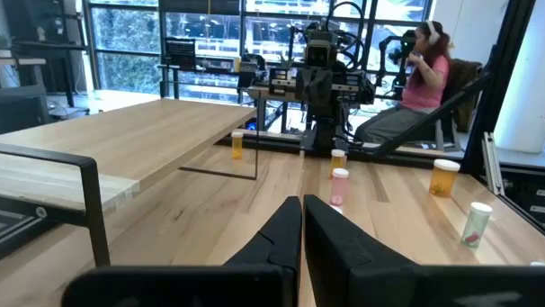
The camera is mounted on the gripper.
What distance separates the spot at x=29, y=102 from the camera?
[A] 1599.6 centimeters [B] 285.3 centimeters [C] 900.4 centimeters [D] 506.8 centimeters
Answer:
B
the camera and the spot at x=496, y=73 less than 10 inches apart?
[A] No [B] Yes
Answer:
A
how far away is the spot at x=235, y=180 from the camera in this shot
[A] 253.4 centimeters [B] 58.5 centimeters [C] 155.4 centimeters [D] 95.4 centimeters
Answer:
B
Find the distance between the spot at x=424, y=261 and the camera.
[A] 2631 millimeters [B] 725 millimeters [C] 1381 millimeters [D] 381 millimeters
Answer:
D
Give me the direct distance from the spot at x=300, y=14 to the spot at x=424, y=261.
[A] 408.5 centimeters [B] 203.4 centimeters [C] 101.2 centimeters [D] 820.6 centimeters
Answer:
A
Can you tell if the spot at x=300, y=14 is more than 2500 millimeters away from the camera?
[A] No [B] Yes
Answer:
B
